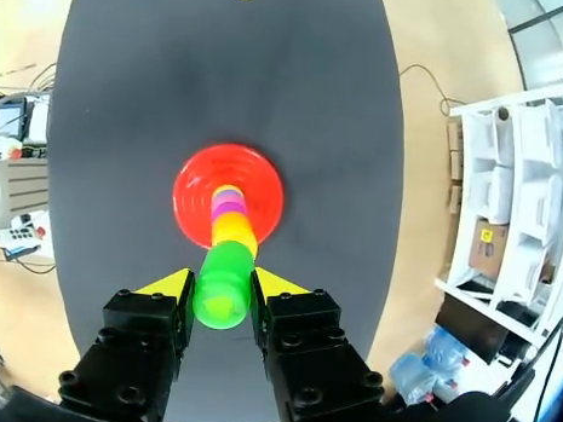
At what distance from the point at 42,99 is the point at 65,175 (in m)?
0.716

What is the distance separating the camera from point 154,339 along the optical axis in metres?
0.067

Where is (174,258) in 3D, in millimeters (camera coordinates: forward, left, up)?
(394, 173, -82)

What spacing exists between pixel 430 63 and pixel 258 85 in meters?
1.508

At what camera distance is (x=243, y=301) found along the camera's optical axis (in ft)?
0.340

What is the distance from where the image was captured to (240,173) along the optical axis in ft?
1.222

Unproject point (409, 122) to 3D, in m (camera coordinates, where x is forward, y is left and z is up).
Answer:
(1.261, -0.749, 0.463)

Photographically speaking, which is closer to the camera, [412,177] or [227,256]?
[227,256]

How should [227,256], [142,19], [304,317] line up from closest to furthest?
[304,317]
[227,256]
[142,19]

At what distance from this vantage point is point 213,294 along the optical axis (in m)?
0.100

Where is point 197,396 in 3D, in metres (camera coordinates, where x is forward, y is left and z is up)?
(0.459, 0.163, -0.441)

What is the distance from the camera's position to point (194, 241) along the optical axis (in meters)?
0.376

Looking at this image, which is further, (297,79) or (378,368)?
(378,368)

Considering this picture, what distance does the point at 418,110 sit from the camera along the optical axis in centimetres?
126.2

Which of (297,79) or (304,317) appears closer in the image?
(304,317)

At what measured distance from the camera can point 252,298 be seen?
11.0 cm

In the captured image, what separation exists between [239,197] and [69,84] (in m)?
0.377

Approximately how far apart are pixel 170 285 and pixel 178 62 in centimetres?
38.6

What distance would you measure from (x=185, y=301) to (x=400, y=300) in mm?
1703

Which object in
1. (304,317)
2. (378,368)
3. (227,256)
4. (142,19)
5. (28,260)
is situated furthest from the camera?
(378,368)

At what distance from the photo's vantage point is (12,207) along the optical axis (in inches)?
13.96

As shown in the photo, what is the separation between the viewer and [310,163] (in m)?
0.419
